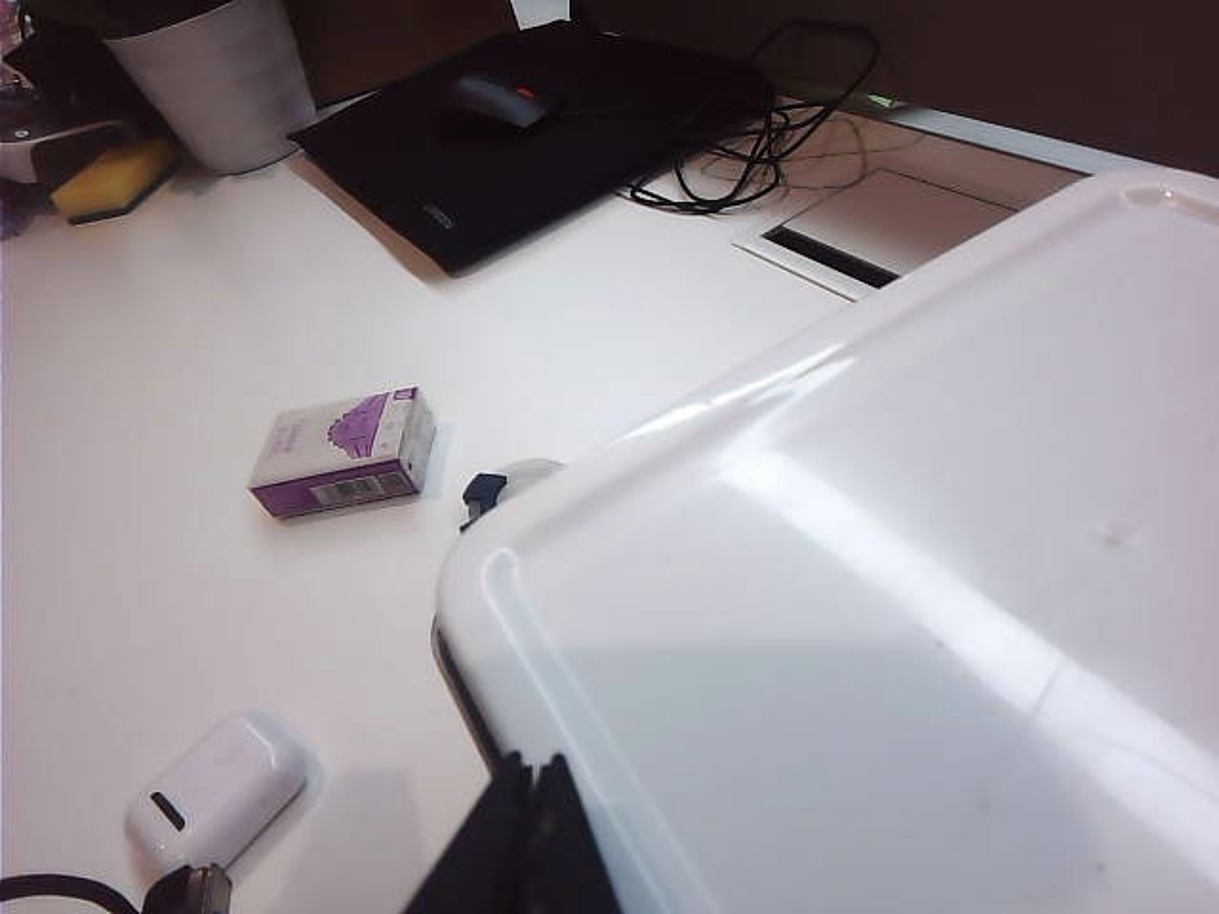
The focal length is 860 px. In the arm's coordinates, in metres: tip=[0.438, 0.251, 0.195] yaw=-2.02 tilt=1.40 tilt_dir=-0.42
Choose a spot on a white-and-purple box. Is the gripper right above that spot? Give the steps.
White-and-purple box: at (341, 454)
Spot straight below the gripper: below the image
Gap right in the image ≈ -0.154 m
Gap up in the image ≈ 0.252 m
Image right, in the arm's axes = (cos(yaw), sin(yaw)) = (cos(-2.02), sin(-2.02)) = (-0.434, -0.901)
Image up, in the arm's axes = (-sin(yaw), cos(yaw)) = (0.901, -0.434)
Move = gap right × image right + gap up × image up = -0.154 × (-0.434, -0.901) + 0.252 × (0.901, -0.434) = (0.294, 0.029) m
New position = tip + move = (0.438, 0.251) + (0.294, 0.029) = (0.732, 0.280) m
Distance to move = √(0.294² + 0.029²) = 0.295 m
Lined up (within 0.02 m)? 0.295 ≥ 0.02, so no
